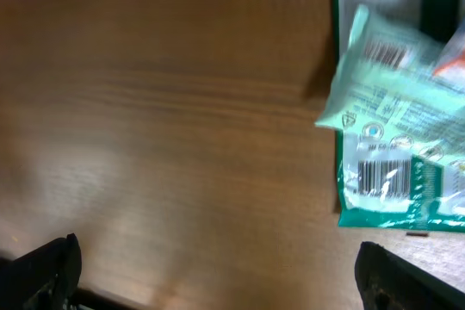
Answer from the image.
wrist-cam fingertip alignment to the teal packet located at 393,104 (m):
0.117 to the right, 0.026 up
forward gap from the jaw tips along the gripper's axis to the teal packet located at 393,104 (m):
0.107
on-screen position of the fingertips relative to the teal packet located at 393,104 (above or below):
below
